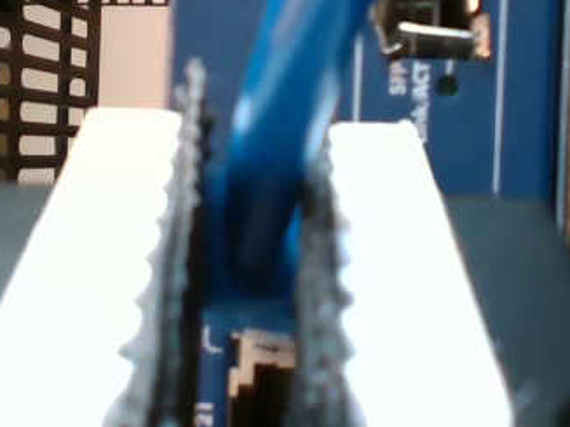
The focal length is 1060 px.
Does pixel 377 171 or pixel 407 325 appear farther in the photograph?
pixel 377 171

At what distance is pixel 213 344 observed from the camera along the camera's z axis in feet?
0.40

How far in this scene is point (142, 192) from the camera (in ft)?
0.30

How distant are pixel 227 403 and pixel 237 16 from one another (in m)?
0.04

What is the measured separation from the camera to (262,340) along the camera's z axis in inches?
4.75

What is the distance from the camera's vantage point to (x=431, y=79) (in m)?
0.12

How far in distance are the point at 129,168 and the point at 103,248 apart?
0.01 meters

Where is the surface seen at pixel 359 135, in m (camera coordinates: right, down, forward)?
(0.007, -0.008, 0.104)

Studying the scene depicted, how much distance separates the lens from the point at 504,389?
0.07 meters

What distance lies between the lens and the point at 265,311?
11.4 cm

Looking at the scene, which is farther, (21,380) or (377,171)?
(377,171)

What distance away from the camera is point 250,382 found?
4.76 inches

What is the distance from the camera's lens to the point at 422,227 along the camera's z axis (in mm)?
88

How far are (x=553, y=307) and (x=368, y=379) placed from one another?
17 millimetres

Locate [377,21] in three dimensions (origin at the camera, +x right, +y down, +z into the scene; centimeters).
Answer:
(1.0, -2.1, 11.7)

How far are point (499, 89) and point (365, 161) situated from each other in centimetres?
2.5

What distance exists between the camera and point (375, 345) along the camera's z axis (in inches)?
2.88

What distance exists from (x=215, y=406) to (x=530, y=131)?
4.7 cm

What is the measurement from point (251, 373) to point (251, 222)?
0.03 m

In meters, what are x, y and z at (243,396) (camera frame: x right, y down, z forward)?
(-0.005, 0.021, 0.121)
